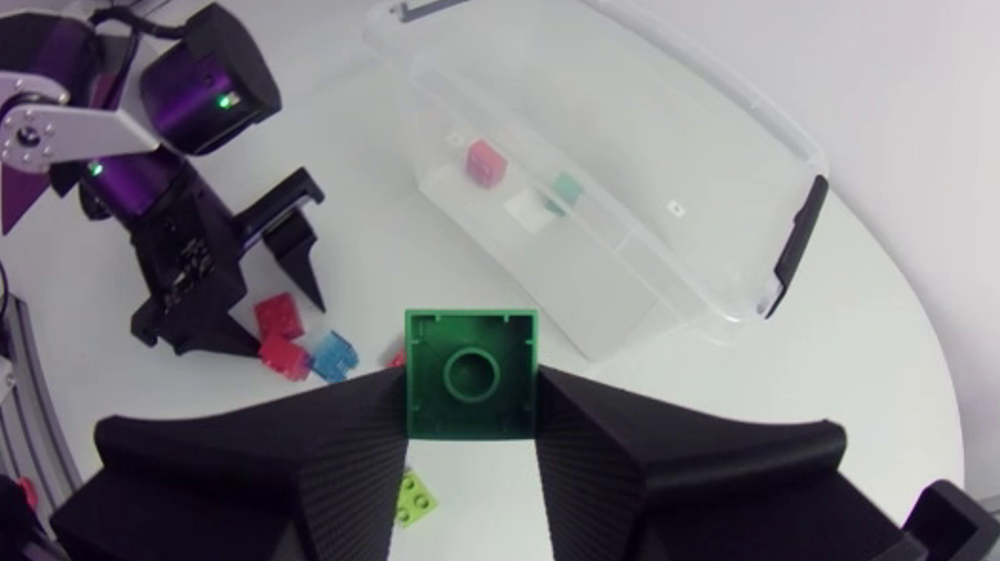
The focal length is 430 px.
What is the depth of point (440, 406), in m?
0.099
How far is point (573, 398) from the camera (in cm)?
7.1
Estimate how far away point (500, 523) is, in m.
0.265
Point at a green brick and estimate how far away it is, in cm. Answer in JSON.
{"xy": [470, 377], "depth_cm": 9.9}
